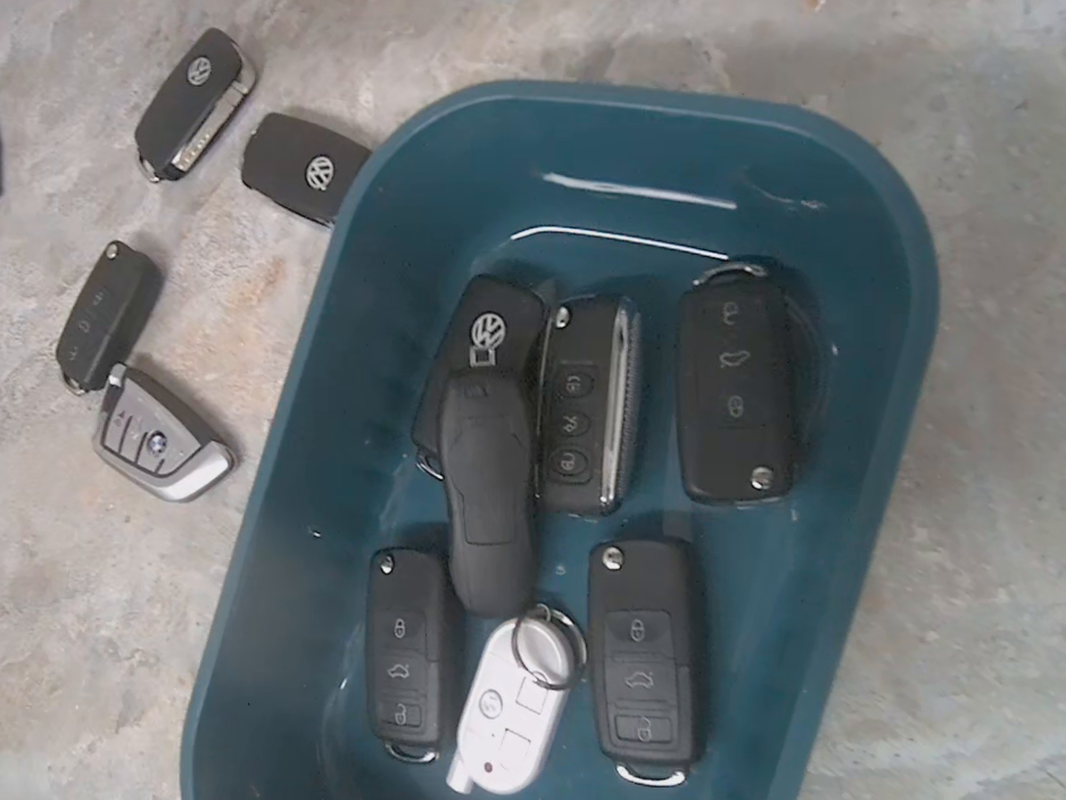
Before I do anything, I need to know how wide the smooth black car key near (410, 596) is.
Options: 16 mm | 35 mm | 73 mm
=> 35 mm
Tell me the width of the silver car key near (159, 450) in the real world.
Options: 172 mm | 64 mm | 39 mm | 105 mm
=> 39 mm
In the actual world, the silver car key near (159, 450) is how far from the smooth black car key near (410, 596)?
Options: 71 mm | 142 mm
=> 142 mm
